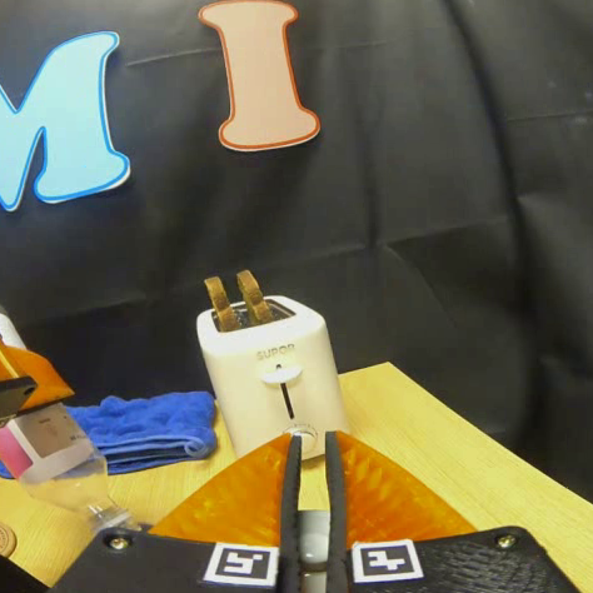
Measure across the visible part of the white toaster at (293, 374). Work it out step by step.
Actual size ≈ 11.8 cm
Opposite edges: (214, 394), (336, 364)
Apparent size = sqrt((336 - 214)^2 + (394 - 364)^2) = 126 px
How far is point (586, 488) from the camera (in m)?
0.372
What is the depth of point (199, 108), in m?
0.530
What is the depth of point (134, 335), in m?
0.521
